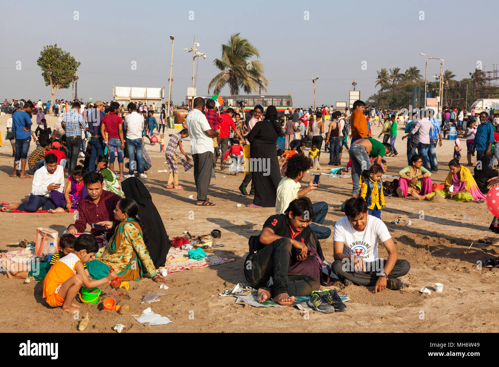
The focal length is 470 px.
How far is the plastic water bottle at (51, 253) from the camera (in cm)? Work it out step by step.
Edges: (52, 242), (49, 262)
Physical size across the view ≈ 23.8 cm
Size in pixels = √((52 - 49)² + (262 - 242)²) = 20 px
Depth = focal length × physical size / size in pixels = 470 × 23.8 / 20 = 559.3 cm
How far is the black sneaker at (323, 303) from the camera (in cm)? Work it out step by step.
Edges: (312, 291), (334, 311)
Physical size across the view ≈ 28.5 cm
Size in pixels = √((334 - 312)² + (311 - 291)²) = 30 px
Depth = focal length × physical size / size in pixels = 470 × 28.5 / 30 = 446.5 cm
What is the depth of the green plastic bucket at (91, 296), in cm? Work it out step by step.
Edges: (78, 294), (100, 294)
Physical size across the view ≈ 21.0 cm
Size in pixels = 100 - 78 = 22 px
Depth = focal length × physical size / size in pixels = 470 × 21.0 / 22 = 448.6 cm
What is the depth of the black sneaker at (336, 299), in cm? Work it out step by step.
Edges: (328, 289), (342, 311)
Physical size across the view ≈ 24.6 cm
Size in pixels = √((342 - 328)² + (311 - 289)²) = 26 px
Depth = focal length × physical size / size in pixels = 470 × 24.6 / 26 = 444.7 cm
